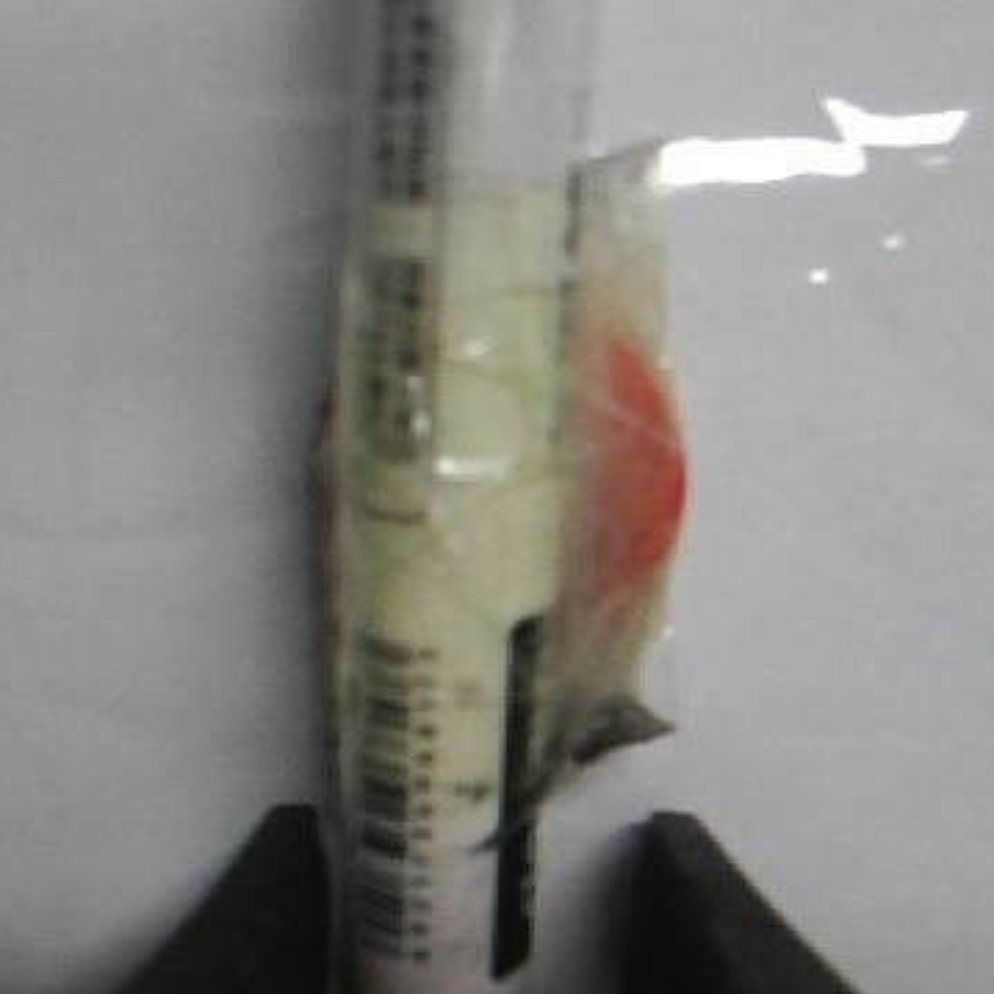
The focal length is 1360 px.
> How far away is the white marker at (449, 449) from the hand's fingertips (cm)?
4.8 centimeters
